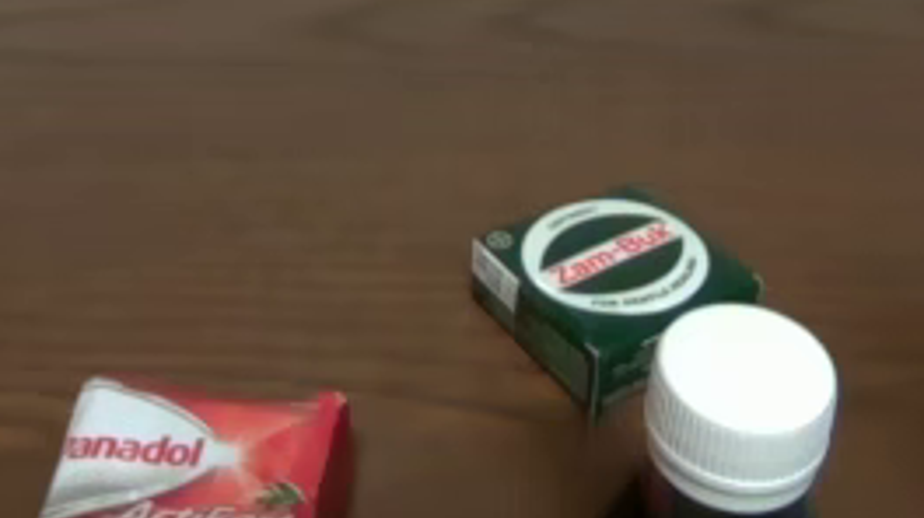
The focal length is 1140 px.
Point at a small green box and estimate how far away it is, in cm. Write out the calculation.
Pixel: (600, 267)
Edges: (518, 342), (681, 221)
Size in pixels = √((681 − 518)² + (342 − 221)²) = 203 px
Real size ≈ 6.3 cm
Distance from the camera = focal length × real size ÷ size in pixels = 1140 × 6.3 ÷ 203 = 35.4 cm
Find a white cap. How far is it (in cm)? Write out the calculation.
Pixel: (740, 404)
Edges: (742, 306), (742, 512)
Size in pixels = 512 − 306 = 206 px
Real size ≈ 3.4 cm
Distance from the camera = focal length × real size ÷ size in pixels = 1140 × 3.4 ÷ 206 = 18.8 cm
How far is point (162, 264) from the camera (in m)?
0.396
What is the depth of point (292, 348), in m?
0.357
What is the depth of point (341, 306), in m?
0.374
